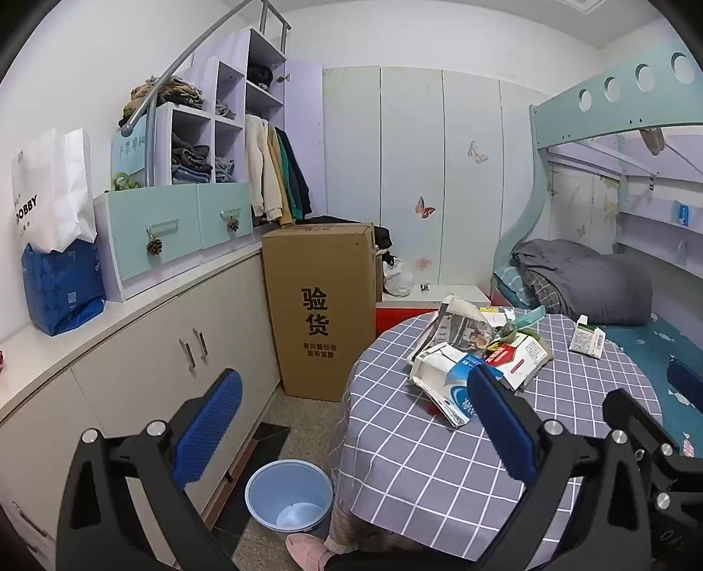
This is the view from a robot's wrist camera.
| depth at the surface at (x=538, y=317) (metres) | 0.36 |
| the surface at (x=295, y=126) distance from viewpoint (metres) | 1.46 |
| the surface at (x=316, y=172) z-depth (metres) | 1.56 |
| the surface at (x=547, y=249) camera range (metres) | 1.32 |
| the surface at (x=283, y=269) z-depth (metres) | 1.09 |
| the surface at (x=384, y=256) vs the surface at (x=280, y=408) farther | surface at (x=384, y=256) |
